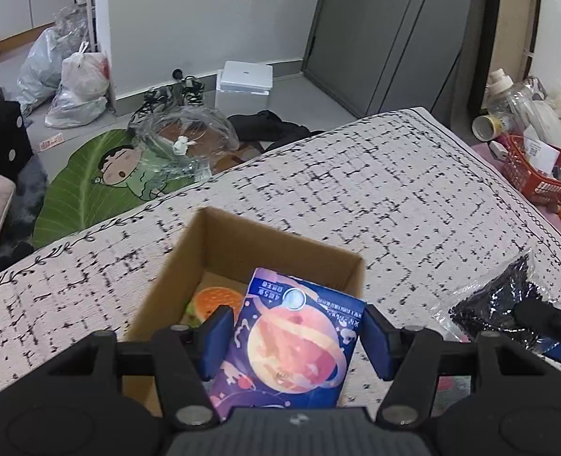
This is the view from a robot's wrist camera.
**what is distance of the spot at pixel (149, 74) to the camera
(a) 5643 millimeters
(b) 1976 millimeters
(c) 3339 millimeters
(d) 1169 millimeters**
(d) 1169 millimeters

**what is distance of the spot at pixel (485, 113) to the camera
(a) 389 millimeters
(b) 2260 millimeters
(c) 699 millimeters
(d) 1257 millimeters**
(c) 699 millimeters

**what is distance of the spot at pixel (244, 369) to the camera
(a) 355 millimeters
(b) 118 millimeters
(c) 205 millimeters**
(b) 118 millimeters

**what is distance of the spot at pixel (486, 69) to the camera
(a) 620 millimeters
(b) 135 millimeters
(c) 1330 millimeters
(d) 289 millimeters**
(a) 620 millimeters

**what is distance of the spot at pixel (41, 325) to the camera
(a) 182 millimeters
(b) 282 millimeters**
(b) 282 millimeters

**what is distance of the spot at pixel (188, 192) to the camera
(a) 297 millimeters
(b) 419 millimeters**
(b) 419 millimeters

